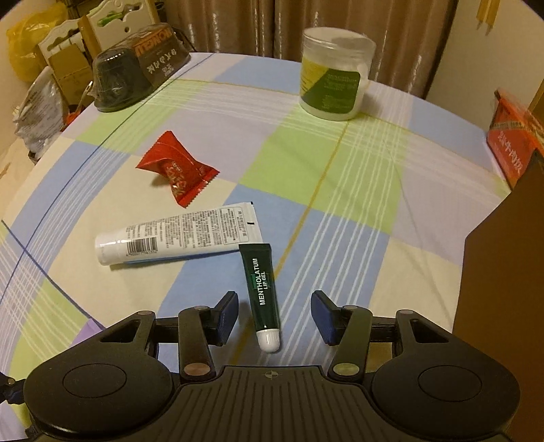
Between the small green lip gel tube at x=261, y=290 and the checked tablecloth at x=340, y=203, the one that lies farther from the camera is the checked tablecloth.
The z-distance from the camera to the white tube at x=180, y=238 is 18.7cm.
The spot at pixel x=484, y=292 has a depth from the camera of 13.5cm.
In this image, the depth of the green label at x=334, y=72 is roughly 22.0cm.
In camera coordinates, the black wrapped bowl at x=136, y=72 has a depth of 28.2cm.
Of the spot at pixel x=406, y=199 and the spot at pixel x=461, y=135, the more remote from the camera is the spot at pixel x=461, y=135.
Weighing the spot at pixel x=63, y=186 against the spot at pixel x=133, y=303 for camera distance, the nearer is the spot at pixel x=133, y=303.
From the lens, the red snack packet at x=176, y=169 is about 21.0cm away.
